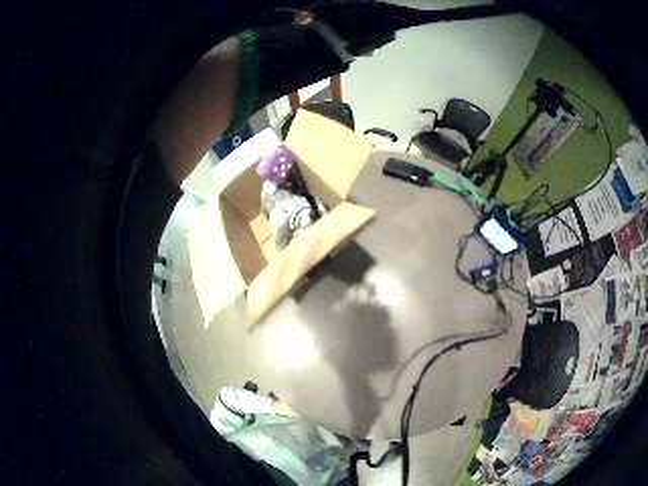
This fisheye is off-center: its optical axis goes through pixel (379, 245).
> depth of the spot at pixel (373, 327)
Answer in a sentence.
The spot at pixel (373, 327) sits 34.8 cm from the camera.
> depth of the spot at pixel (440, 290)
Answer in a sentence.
The spot at pixel (440, 290) sits 39.2 cm from the camera.
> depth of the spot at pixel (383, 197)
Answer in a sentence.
The spot at pixel (383, 197) sits 47.8 cm from the camera.
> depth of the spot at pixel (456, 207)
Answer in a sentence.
The spot at pixel (456, 207) sits 49.6 cm from the camera.
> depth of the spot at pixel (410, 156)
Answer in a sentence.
The spot at pixel (410, 156) sits 55.8 cm from the camera.
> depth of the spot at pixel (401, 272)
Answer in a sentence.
The spot at pixel (401, 272) sits 40.2 cm from the camera.
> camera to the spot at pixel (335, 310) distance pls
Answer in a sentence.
Seen from the camera, the spot at pixel (335, 310) lies at a depth of 35.6 cm.
